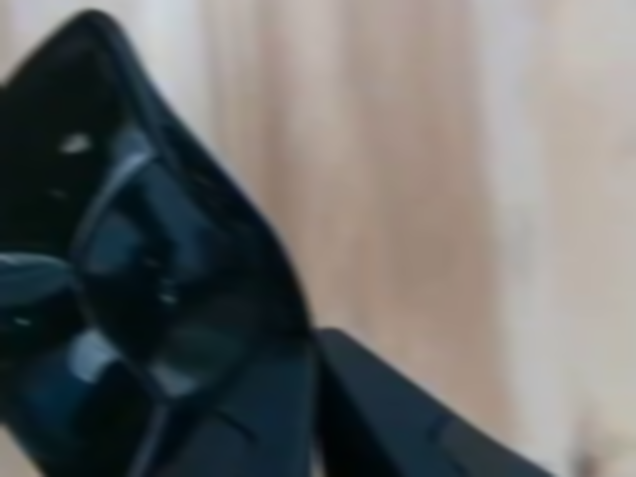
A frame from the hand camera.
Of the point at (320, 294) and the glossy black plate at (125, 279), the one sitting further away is the point at (320, 294).
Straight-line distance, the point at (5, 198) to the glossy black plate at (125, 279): 2.8cm.
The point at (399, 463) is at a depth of 6.4cm.
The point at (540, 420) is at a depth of 17.3cm.
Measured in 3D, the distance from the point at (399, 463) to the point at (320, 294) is 10.9cm.
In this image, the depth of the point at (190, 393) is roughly 11.6cm.
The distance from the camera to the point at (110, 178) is 11.4cm.
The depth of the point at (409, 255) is 16.9cm.
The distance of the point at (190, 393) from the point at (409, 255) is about 7.3cm.
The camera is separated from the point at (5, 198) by 11.8cm.
